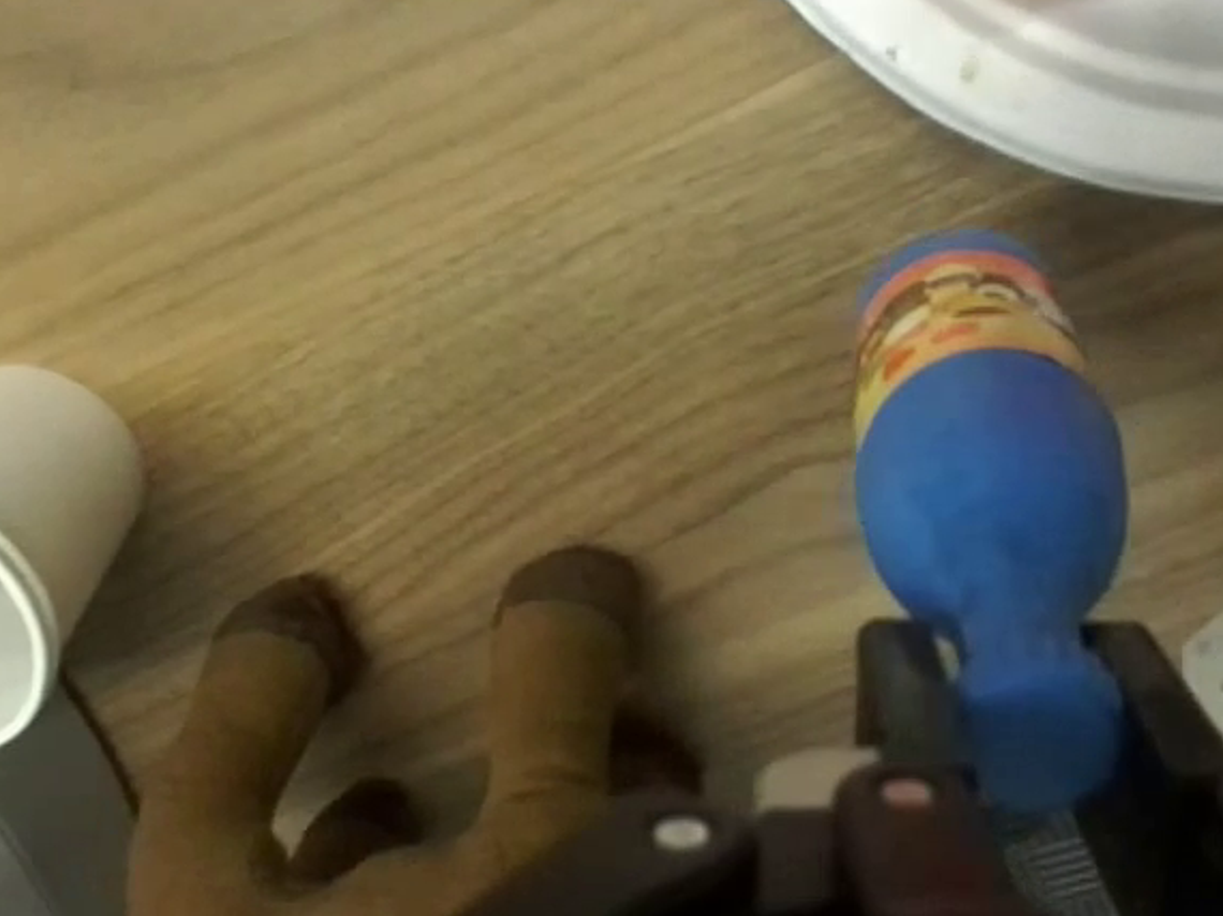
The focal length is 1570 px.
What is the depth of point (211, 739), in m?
0.32
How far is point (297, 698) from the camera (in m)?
0.33
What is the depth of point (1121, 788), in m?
0.15
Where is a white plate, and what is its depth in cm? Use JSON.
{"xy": [1086, 56], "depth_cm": 26.3}
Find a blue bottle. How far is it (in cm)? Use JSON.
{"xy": [990, 479], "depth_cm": 17.6}
